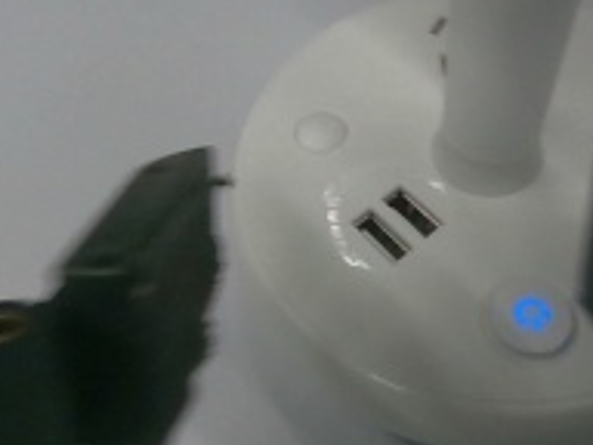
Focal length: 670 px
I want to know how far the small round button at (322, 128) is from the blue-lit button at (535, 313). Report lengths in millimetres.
63 millimetres

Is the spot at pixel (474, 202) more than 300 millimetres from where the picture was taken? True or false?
false

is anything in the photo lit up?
yes, there's a blue light on

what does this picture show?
a round white base with two usb ports, a glowing blue power button and a white post, next to a dark gripper finger.

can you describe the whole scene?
a white, glossy round base sits on a pale grey surface, with a thick white post rising from it. there are two usb ports near its middle, a plain round bump on one side and a round button glowing blue on the other. a dark gripper finger reaches in from the left, and the image is a bit blurry.

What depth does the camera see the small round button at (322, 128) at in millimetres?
156 millimetres

